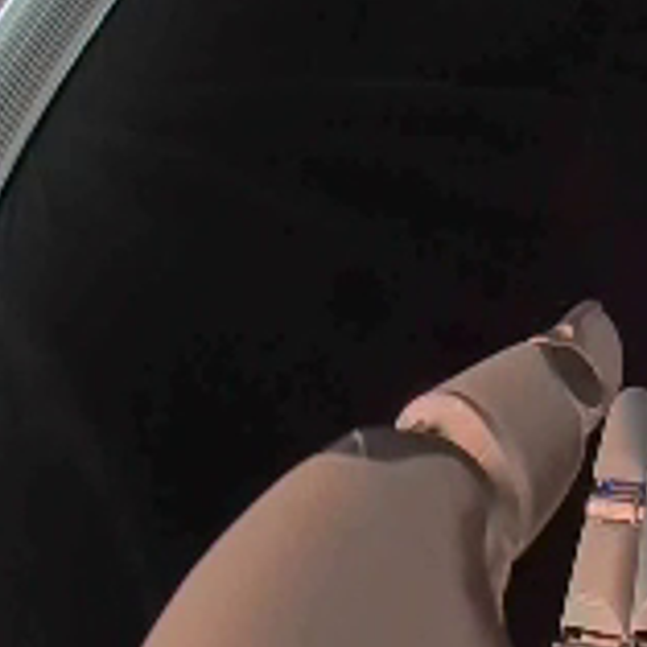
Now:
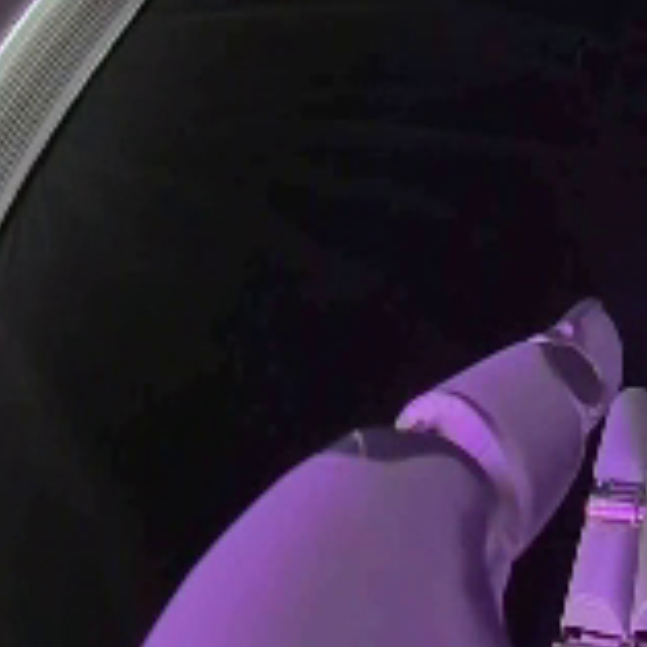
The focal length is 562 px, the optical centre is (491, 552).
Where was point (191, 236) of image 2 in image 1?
[190, 202]
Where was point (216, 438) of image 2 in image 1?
[220, 400]
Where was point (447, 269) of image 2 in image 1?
[447, 224]
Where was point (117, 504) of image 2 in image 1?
[122, 470]
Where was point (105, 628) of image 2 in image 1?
[113, 594]
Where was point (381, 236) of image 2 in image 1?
[380, 194]
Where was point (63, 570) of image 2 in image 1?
[70, 539]
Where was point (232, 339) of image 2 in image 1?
[234, 301]
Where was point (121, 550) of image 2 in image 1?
[127, 515]
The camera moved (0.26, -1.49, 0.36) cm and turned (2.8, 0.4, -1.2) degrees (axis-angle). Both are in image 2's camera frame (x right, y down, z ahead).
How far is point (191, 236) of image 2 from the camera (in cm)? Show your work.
In image 1: (190, 202)
Lens distortion: too large to triangulate
Depth ≈ 74.7 cm
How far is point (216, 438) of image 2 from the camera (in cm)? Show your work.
In image 1: (220, 400)
Lens distortion: too large to triangulate
Depth ≈ 66.3 cm
